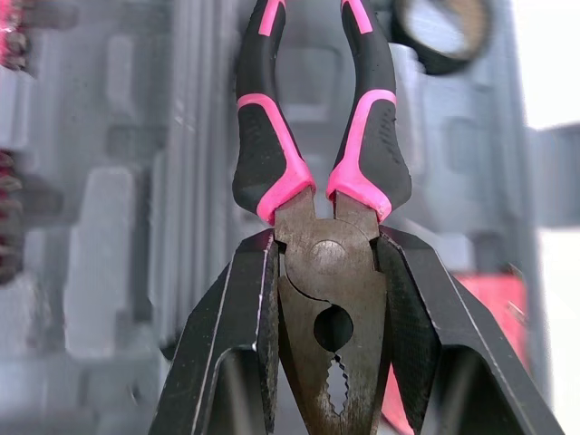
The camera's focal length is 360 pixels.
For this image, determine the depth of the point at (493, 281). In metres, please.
0.124 metres
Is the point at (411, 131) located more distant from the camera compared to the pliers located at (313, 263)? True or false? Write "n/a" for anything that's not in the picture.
true
